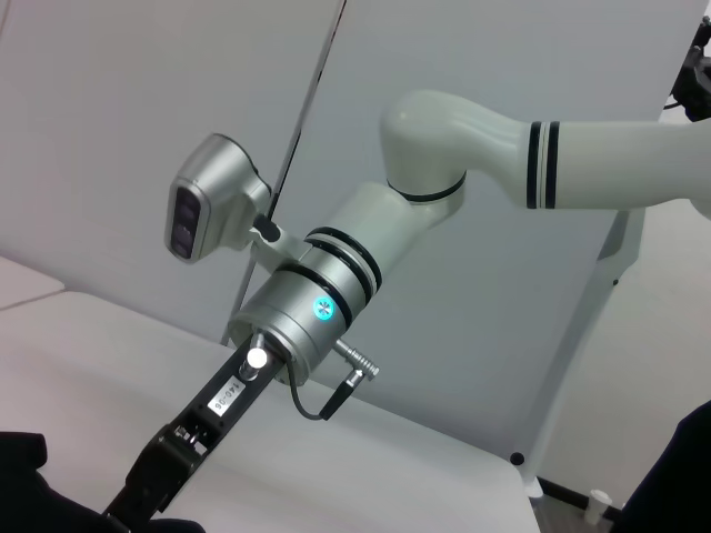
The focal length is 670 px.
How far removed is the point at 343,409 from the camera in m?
0.75

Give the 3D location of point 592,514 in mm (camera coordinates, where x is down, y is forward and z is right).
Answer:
(891, 2489, 891)

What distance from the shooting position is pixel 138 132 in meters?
0.79

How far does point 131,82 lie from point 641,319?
6.708 ft

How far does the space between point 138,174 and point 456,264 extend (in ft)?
1.26

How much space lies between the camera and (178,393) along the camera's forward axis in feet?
2.12

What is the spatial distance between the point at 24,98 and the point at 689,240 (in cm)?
212.6

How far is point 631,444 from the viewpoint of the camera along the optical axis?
242.6cm

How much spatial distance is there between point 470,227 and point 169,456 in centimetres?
48.1

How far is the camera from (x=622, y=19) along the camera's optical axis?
70.0 centimetres

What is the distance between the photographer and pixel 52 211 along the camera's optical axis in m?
0.81

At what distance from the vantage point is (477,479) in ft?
2.29

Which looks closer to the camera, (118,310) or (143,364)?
(143,364)

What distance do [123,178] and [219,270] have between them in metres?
0.15

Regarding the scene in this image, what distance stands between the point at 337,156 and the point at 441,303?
20.7 cm

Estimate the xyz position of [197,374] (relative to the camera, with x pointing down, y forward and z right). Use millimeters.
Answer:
(108, 702, -156)

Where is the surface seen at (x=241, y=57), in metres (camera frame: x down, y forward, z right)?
(-0.240, 0.762, -0.119)

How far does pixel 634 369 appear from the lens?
7.806ft

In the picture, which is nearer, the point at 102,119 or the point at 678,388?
the point at 102,119

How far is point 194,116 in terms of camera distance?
777mm

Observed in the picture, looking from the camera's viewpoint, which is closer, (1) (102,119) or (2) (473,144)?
(2) (473,144)

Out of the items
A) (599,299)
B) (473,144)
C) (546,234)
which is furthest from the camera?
(599,299)

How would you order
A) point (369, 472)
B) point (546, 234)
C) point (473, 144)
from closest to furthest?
point (473, 144) < point (369, 472) < point (546, 234)
